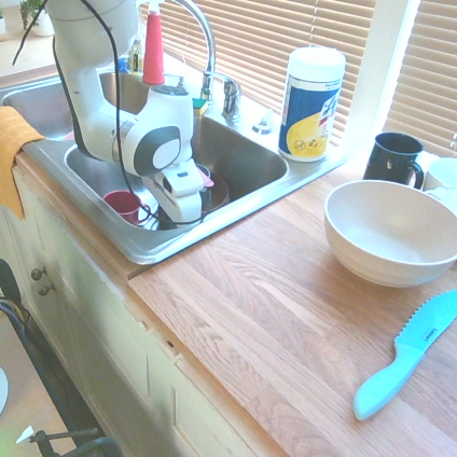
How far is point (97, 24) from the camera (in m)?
0.499
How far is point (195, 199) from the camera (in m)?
0.784
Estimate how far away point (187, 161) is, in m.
0.792
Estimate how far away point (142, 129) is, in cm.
67.7
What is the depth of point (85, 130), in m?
0.715
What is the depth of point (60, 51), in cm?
57.6
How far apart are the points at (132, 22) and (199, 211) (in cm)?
37.6
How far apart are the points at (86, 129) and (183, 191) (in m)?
0.199
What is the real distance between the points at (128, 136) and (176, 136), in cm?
8.0
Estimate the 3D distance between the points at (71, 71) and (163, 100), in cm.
16.3
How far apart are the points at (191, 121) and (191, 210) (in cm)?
16.2
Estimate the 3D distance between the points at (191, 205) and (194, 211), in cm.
1.6
